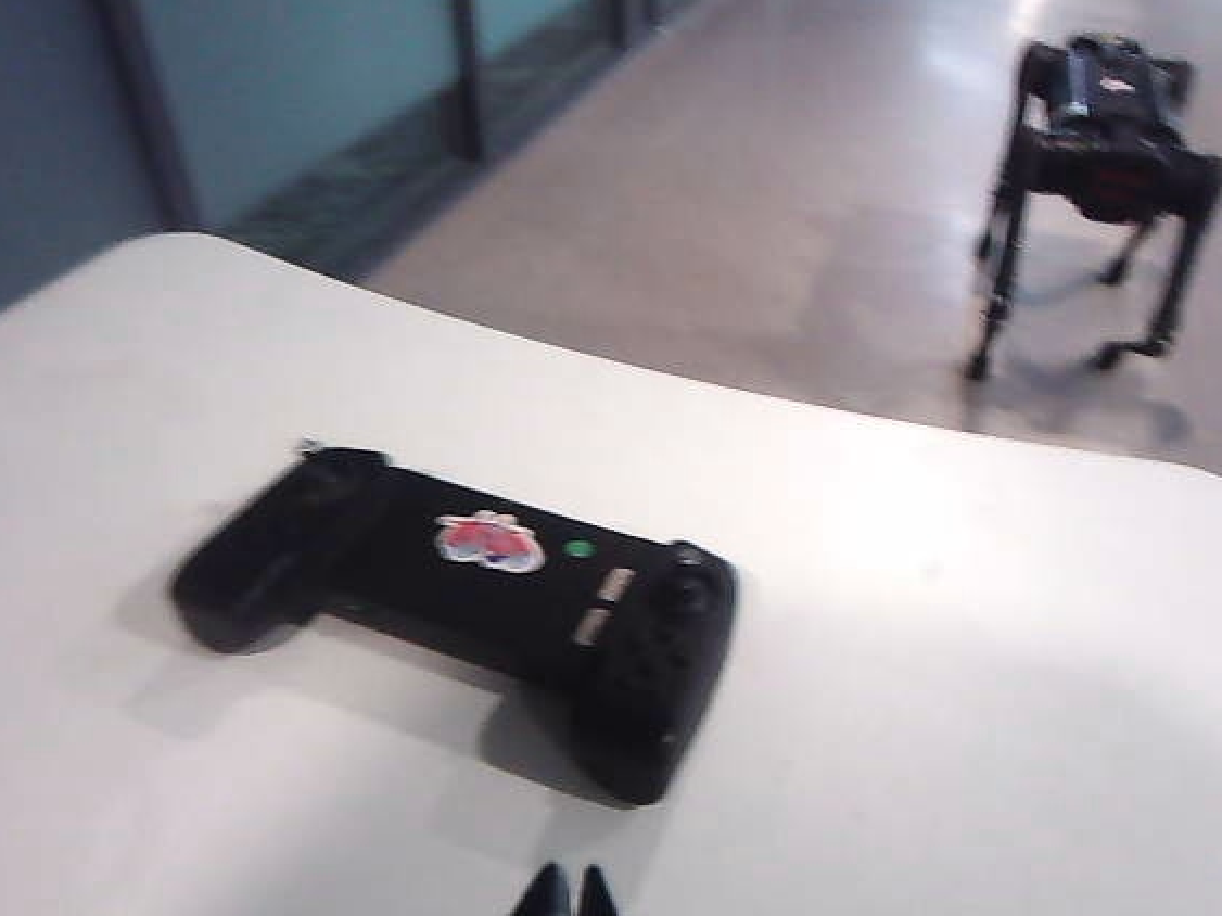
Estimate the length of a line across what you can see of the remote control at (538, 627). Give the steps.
Physical size: about 21.0 cm
Edges: (237, 516), (710, 691)
Size in pixels = sqrt((710 - 237)^2 + (691 - 516)^2) = 504 px
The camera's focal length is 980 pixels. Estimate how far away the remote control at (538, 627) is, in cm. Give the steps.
Depth = focal length * physical size / size in pixels = 980 * 21.0 / 504 = 40.8 cm
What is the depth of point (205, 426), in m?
0.523
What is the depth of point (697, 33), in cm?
336.6
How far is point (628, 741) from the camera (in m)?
0.344
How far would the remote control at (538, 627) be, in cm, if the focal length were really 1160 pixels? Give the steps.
Depth = focal length * physical size / size in pixels = 1160 * 21.0 / 504 = 48.3 cm
